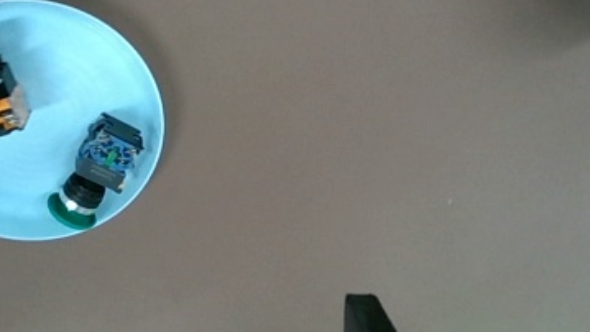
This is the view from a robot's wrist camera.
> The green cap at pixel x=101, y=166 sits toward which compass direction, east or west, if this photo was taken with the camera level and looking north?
West.
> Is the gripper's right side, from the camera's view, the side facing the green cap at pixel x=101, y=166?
No.
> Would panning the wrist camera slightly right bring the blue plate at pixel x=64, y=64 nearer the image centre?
No.
